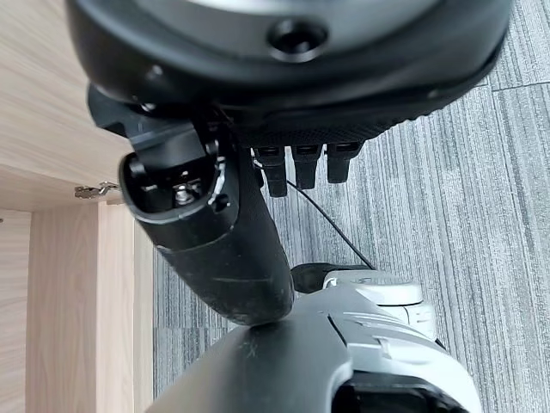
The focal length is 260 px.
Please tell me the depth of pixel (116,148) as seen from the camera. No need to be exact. 382 millimeters
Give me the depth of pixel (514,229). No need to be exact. 503 millimeters
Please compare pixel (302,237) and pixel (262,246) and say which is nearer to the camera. pixel (262,246)
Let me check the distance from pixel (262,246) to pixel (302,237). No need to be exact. 503 millimeters
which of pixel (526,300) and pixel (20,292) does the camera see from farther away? pixel (20,292)
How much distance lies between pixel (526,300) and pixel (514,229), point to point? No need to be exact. 134 millimeters
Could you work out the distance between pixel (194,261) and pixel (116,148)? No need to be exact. 388 millimeters
